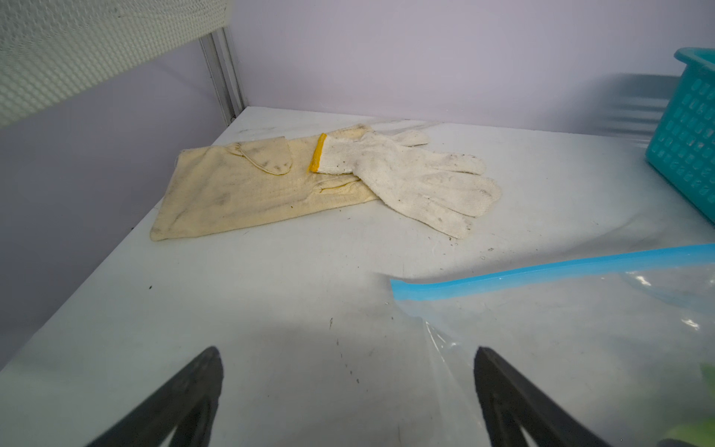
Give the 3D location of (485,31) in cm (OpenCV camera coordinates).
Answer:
(17.5, -22.9, 32.8)

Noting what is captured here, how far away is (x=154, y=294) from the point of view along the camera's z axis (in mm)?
195

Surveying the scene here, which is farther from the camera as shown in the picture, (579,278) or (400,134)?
(400,134)

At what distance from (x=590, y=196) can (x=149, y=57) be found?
1.317ft

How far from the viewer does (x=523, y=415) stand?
2.75 inches

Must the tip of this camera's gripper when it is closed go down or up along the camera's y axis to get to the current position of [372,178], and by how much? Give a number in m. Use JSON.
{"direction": "up", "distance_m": 0.089}

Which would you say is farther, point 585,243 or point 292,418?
point 585,243

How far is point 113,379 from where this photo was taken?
6.19 inches

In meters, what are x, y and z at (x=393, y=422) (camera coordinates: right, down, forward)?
(0.024, 0.108, 0.143)

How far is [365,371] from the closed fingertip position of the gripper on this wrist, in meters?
0.078

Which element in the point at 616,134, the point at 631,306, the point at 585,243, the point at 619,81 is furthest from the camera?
the point at 616,134

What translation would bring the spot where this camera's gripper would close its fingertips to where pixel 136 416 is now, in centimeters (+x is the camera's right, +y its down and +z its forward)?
(-5.4, -0.4, -3.0)

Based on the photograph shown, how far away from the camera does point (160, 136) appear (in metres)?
0.301

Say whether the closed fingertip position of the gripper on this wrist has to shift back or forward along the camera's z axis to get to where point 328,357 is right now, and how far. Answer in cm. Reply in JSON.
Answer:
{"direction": "forward", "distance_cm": 7.2}

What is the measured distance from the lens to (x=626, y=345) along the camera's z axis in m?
0.171

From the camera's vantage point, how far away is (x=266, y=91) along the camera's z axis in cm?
42.9

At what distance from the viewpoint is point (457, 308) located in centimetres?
18.8

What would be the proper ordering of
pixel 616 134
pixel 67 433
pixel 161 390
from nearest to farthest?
pixel 161 390 → pixel 67 433 → pixel 616 134

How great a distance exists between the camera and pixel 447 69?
0.363 m

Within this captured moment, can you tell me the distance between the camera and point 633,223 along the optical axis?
0.246m

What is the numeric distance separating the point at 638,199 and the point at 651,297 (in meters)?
0.130

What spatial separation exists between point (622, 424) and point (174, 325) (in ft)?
0.936

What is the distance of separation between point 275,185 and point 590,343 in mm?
289

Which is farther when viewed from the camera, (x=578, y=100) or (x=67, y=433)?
(x=578, y=100)

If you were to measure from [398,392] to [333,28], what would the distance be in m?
0.407

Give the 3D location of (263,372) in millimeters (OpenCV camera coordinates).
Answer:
(-56, 91, 160)

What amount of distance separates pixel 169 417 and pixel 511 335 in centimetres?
19.5
